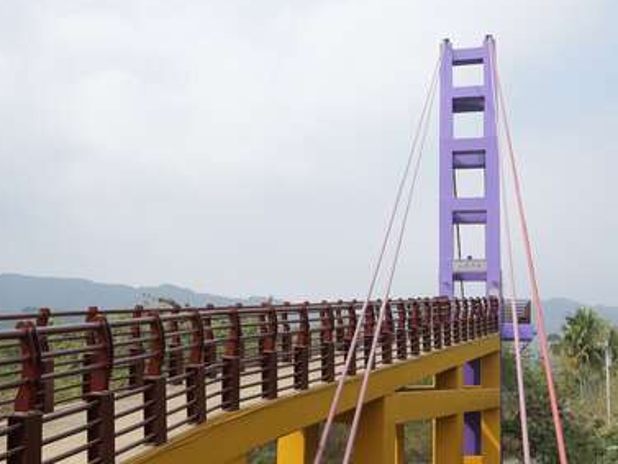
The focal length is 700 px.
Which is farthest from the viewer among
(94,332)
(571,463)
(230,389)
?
(571,463)

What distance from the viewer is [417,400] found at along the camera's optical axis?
16.2 meters

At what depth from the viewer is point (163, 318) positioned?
7.46 meters

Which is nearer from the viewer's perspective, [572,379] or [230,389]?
[230,389]

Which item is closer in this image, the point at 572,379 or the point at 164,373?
the point at 164,373

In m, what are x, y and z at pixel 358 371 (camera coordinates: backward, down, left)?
(-14.11, 2.83, -0.99)

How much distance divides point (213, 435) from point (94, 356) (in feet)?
7.63

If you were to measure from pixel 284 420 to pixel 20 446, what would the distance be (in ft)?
19.0

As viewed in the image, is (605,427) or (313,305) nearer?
(313,305)

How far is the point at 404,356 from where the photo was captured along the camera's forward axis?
1596 cm

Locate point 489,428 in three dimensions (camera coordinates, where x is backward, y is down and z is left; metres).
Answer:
(-23.86, 6.77, -6.19)

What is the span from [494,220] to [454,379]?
10.2m

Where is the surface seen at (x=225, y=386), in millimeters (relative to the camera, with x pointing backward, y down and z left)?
(-9288, 2054, 1110)

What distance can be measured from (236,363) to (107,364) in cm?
315

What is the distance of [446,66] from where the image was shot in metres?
30.4

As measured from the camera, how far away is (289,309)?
36.6 feet

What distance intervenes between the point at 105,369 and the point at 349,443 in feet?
13.1

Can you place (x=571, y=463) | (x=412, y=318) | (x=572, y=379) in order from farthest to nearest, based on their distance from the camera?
(x=572, y=379) → (x=571, y=463) → (x=412, y=318)

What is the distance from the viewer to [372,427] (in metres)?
14.1

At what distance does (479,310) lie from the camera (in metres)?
25.0

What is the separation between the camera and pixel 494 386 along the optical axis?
25421 mm

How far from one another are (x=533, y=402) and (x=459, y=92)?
14.7 meters

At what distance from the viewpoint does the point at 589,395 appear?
58.0 metres
